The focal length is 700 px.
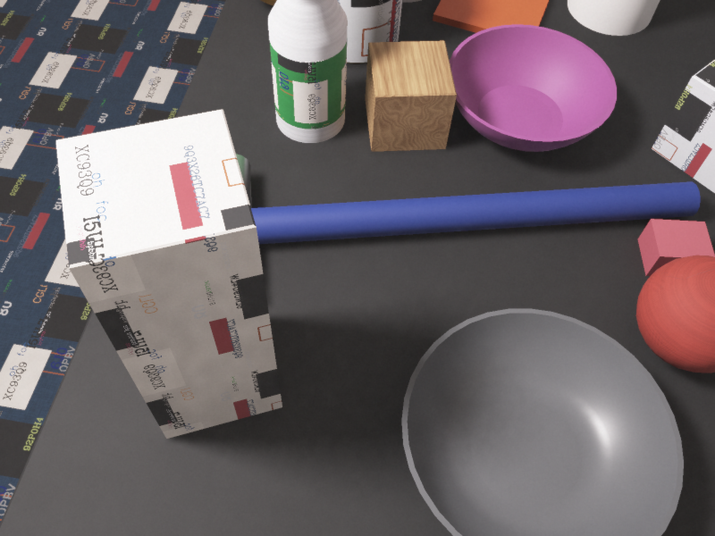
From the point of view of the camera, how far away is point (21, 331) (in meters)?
1.39

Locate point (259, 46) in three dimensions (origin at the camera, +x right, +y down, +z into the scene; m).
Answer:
(-0.083, -0.187, 0.589)

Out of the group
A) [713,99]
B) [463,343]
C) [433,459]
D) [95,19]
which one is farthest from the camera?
[95,19]

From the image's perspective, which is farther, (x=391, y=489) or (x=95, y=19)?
(x=95, y=19)

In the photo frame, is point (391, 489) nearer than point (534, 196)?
Yes

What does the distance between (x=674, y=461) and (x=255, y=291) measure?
0.790 ft

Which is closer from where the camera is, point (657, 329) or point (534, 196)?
point (657, 329)

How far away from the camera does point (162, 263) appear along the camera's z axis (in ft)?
0.86

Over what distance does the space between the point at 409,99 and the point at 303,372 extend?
203 mm

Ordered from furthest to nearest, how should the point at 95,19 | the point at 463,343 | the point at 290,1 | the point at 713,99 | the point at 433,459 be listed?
the point at 95,19 → the point at 713,99 → the point at 290,1 → the point at 463,343 → the point at 433,459

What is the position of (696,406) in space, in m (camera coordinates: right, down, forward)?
(0.207, 0.085, 0.424)

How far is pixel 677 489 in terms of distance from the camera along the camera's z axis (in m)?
0.36

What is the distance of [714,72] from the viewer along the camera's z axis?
0.48 metres

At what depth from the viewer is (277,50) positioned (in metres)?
0.47

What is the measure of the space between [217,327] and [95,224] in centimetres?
7.8

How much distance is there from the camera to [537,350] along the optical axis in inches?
16.58

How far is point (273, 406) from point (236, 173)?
0.587 ft

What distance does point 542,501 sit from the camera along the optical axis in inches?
15.19

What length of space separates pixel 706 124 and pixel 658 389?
0.21 metres

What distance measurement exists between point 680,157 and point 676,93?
84mm

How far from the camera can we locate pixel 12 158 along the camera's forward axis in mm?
1634

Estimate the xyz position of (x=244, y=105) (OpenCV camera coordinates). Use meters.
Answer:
(-0.089, -0.128, 0.551)

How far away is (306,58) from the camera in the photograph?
0.46 meters
